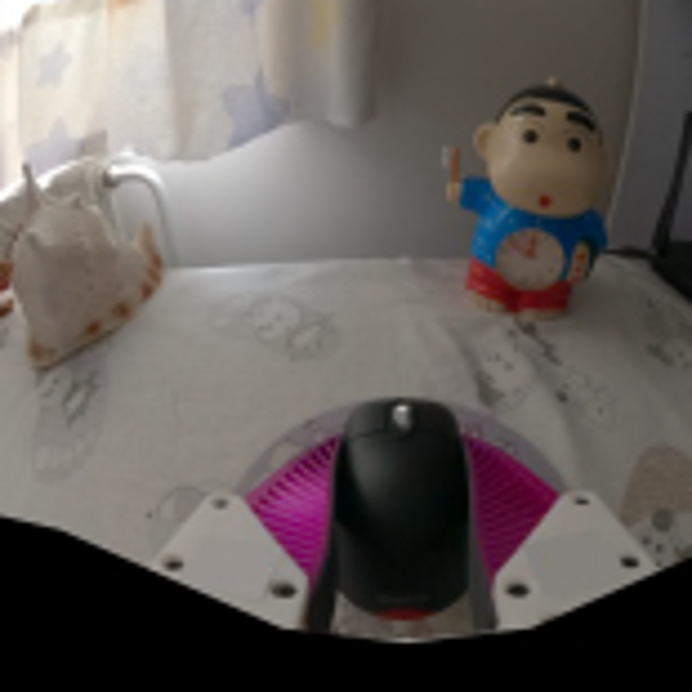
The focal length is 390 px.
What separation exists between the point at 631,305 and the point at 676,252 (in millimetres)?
148

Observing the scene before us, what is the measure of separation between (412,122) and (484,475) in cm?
56.0

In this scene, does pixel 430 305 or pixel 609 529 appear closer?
pixel 609 529

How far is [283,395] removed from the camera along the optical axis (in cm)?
30.6

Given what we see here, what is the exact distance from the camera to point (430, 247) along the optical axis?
66.7 cm

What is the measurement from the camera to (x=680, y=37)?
12.12 inches

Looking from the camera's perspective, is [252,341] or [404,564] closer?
[404,564]

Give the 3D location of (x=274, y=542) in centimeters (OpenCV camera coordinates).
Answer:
(-2.0, 5.0, 8.9)

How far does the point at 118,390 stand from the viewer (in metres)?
0.31

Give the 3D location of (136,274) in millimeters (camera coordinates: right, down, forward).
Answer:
(-245, -71, 397)

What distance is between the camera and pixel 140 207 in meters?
0.61

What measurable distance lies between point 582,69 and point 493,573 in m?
0.69

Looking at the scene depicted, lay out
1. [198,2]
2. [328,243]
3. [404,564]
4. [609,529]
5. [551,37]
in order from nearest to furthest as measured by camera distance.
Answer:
[609,529] → [404,564] → [198,2] → [551,37] → [328,243]

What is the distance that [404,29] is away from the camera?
42.5 centimetres

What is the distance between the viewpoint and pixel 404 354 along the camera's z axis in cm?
33.0

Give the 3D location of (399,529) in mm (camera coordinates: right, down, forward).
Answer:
(15, 58, 113)

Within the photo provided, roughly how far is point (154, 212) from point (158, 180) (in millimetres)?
65

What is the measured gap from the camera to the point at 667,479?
20.5 centimetres

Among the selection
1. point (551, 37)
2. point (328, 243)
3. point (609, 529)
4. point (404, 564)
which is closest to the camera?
point (609, 529)

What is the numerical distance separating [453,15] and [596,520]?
622 millimetres

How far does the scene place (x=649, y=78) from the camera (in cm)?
38.6

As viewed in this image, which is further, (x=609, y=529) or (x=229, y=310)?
(x=229, y=310)
